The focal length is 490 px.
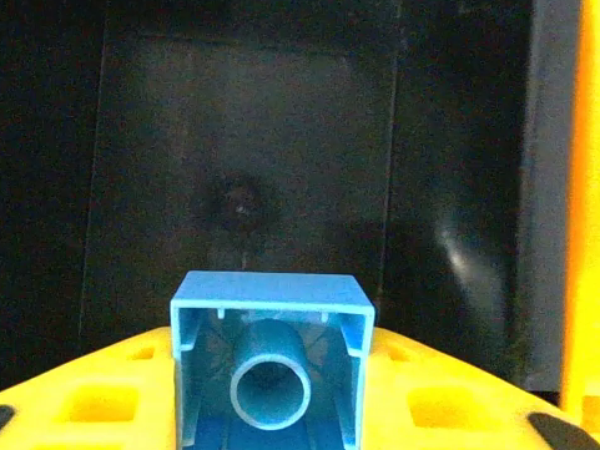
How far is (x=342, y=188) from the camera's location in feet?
0.54

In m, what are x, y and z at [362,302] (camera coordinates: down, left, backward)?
(0.012, -0.010, -0.081)

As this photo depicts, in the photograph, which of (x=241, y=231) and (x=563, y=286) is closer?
(x=563, y=286)

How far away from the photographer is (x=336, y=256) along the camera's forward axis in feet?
0.54

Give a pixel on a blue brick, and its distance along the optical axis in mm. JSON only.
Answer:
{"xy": [273, 380], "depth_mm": 90}

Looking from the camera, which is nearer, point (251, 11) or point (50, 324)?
point (50, 324)

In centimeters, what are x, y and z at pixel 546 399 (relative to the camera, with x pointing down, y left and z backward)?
(3.2, -4.5, -9.4)

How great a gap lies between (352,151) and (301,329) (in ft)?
0.29

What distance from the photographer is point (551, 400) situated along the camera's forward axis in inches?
3.71

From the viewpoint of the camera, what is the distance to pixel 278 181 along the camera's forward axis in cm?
16.1

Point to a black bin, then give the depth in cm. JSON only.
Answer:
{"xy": [241, 134], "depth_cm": 15.9}

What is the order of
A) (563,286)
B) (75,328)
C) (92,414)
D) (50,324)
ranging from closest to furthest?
(92,414) → (563,286) → (50,324) → (75,328)

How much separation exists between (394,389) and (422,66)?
10.6 centimetres

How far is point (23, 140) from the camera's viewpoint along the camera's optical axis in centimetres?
9.9

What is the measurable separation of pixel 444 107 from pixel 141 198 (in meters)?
0.10

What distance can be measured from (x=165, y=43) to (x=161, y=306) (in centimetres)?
8.6

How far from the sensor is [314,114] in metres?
0.16

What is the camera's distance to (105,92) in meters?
0.15

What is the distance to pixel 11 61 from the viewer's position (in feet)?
0.30
